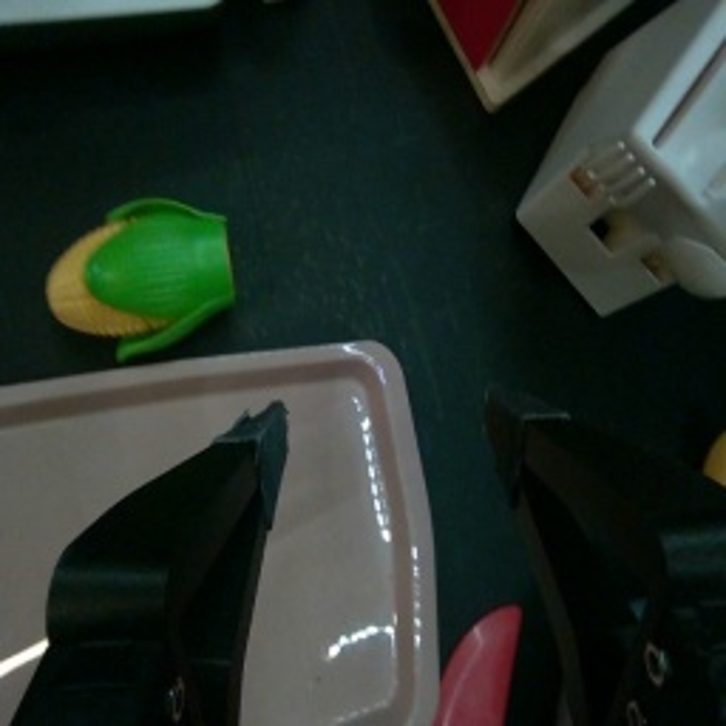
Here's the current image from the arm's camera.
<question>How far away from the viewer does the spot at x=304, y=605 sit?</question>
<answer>roughly 206 mm</answer>
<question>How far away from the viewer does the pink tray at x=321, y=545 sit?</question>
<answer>roughly 213 mm</answer>
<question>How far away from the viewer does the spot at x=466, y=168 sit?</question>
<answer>roughly 270 mm</answer>
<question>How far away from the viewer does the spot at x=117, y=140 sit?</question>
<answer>roughly 221 mm</answer>
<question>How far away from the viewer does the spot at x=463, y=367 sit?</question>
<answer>roughly 246 mm</answer>
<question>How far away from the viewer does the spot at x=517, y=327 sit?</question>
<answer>roughly 259 mm</answer>
